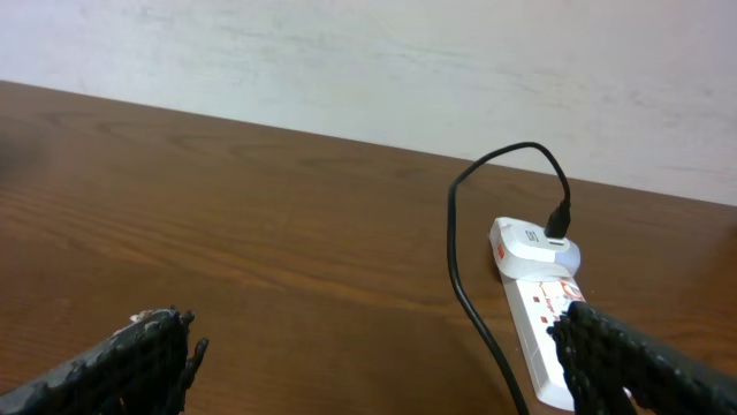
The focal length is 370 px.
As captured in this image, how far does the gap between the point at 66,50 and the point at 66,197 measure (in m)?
0.34

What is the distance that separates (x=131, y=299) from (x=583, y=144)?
62.7cm

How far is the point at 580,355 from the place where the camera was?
0.287 ft

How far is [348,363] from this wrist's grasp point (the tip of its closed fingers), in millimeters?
192

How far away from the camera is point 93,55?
1.941 ft

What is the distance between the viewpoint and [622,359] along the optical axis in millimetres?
72

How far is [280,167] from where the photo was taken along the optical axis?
51.2 centimetres

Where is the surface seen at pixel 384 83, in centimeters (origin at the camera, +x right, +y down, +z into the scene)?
(2.9, -18.7, 57.1)

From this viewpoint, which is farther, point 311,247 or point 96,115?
point 96,115

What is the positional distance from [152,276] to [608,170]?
653 mm

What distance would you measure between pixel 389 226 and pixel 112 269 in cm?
26.9

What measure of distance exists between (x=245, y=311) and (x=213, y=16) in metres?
0.46

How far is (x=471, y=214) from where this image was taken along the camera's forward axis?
1.519 ft

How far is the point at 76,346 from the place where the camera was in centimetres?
25.7

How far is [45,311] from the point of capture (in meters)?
0.28

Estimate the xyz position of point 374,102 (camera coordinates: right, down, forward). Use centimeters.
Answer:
(1.5, -16.3, 58.8)

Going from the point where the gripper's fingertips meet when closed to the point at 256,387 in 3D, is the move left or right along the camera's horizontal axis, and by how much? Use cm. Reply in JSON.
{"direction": "left", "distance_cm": 7.2}

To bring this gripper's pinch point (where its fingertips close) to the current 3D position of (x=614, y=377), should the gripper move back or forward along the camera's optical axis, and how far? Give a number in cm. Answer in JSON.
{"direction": "back", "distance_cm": 1.9}

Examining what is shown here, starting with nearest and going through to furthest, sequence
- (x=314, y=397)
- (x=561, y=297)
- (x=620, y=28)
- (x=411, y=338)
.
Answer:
(x=314, y=397) → (x=411, y=338) → (x=561, y=297) → (x=620, y=28)

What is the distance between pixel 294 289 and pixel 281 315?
0.03 meters

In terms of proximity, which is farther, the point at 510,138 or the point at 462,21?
the point at 510,138

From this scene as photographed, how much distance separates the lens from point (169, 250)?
0.35 m

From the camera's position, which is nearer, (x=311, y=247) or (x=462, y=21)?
(x=311, y=247)

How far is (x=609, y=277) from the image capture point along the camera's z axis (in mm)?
395

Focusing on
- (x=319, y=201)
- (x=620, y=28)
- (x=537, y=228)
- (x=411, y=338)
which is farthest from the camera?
(x=620, y=28)

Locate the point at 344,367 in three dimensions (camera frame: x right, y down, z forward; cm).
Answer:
(-1.4, 11.6, 26.7)

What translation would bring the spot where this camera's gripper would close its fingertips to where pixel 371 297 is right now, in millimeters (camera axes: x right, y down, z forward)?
(6, 46, 232)
